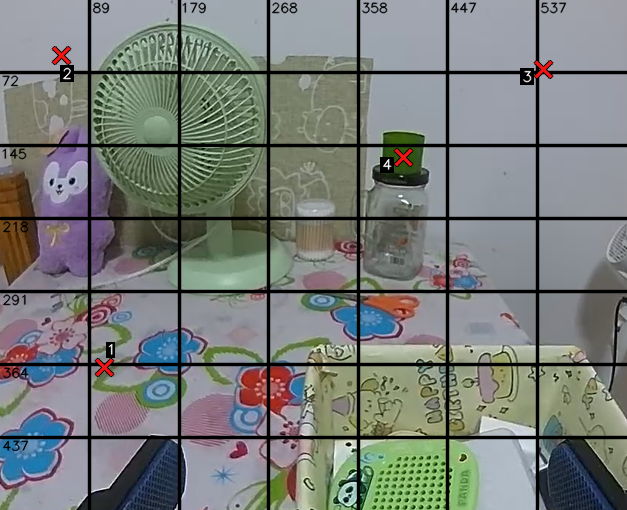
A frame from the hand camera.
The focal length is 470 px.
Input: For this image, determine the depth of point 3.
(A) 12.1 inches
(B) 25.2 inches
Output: B
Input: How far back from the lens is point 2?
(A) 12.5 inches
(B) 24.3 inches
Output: B
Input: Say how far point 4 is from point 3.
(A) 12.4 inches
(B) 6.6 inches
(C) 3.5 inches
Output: A
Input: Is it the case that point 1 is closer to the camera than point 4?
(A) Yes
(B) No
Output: A
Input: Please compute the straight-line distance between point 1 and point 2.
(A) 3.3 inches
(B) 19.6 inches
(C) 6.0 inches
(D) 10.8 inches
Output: B
